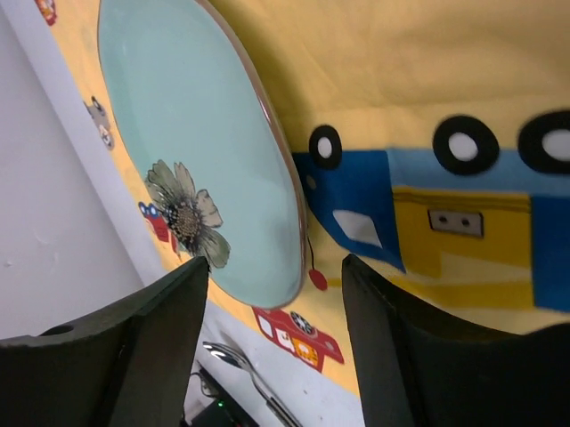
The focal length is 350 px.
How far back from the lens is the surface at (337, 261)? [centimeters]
17.0

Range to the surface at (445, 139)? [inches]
4.0

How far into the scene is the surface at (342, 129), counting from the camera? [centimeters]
12.8

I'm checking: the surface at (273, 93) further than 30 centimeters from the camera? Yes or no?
no

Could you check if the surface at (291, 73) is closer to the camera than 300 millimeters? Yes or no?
yes

